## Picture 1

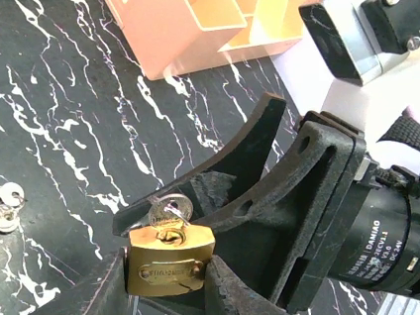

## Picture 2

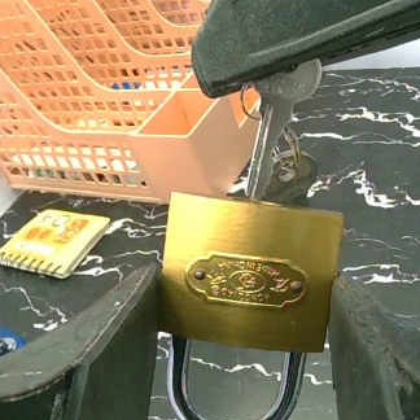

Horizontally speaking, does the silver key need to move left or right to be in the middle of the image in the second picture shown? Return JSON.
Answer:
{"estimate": "left"}
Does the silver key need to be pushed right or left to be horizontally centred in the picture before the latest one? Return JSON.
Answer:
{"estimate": "right"}
